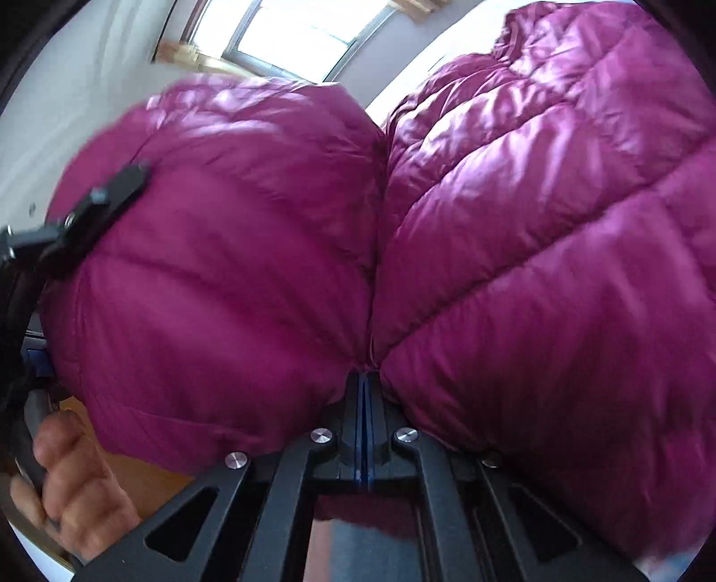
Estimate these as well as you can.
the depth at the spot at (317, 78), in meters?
about 1.606 meters

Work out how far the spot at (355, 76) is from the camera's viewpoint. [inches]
about 57.8 inches

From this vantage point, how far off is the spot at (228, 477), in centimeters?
about 6.1 centimeters

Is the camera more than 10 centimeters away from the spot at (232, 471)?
no

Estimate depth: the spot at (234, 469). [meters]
about 0.065 meters

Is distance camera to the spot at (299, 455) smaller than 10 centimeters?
yes

